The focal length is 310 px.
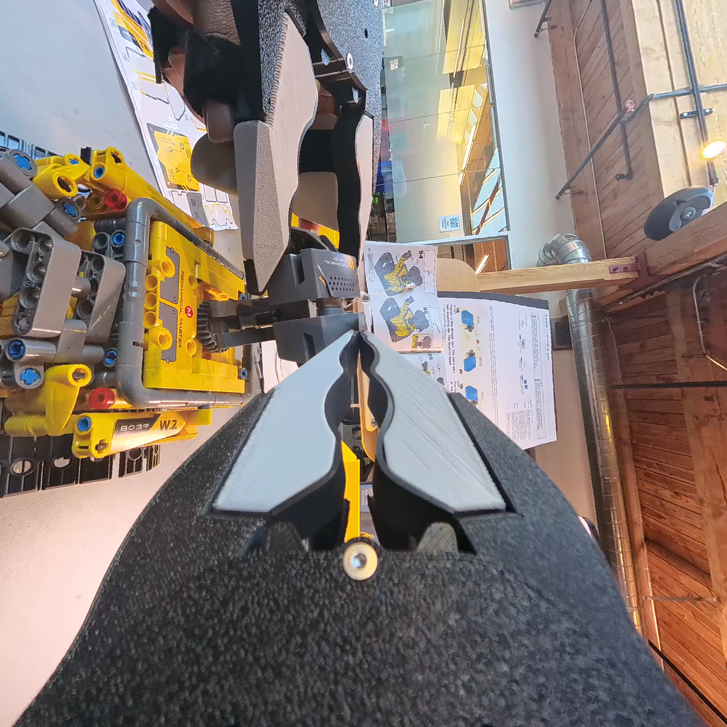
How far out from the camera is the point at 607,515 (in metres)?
2.860

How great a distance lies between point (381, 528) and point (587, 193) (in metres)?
5.058

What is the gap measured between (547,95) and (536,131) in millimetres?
537

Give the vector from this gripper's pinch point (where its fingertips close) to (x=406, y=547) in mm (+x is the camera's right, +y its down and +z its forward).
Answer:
(52, 234, 210)

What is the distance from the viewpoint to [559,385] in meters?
3.763

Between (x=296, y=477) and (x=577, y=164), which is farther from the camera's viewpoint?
(x=577, y=164)

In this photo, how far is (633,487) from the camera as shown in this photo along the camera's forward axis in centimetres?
350.2

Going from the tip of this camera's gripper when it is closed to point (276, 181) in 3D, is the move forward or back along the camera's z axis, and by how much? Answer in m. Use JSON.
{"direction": "back", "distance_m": 0.029}

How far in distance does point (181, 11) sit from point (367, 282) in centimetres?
36.0

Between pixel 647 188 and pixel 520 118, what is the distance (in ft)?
6.559

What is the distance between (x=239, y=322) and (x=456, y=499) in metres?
0.134

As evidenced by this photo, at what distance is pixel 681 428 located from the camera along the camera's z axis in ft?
9.526

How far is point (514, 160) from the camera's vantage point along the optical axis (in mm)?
4080

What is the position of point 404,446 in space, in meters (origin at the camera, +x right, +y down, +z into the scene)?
(0.010, 0.021, 0.078)

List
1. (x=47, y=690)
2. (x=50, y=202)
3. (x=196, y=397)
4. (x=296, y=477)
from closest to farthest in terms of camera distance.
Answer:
(x=47, y=690)
(x=296, y=477)
(x=50, y=202)
(x=196, y=397)

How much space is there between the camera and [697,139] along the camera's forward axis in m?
2.599

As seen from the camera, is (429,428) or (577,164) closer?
(429,428)

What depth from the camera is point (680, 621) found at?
3.016 m

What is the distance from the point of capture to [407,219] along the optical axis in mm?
4302

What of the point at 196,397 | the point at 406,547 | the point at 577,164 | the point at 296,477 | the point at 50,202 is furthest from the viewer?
the point at 577,164

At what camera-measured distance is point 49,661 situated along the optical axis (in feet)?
0.572

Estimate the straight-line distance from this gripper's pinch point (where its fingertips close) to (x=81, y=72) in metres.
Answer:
0.289

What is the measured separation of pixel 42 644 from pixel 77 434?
175 mm

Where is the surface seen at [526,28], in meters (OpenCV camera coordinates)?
(2.264, -4.652, 4.237)

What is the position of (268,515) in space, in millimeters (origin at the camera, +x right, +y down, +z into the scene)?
(-19, 31, 62)

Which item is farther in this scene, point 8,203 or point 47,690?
point 8,203

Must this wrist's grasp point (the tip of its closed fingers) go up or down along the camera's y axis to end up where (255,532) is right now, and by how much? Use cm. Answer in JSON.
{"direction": "down", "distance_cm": 4.7}
